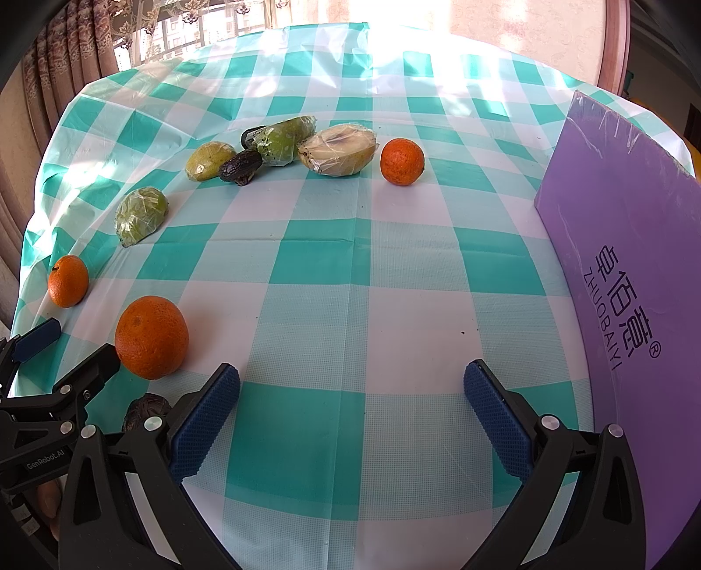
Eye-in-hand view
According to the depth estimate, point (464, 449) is 91 millimeters from the camera.
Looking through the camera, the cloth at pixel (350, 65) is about 358 millimeters away.
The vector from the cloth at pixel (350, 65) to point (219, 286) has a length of 460 millimeters.
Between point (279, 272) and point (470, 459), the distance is 136 millimeters.
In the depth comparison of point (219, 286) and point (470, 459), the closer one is point (470, 459).
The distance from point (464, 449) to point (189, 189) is 297 millimeters.
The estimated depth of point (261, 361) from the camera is 117 millimeters.
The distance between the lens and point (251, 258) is 157 millimeters.
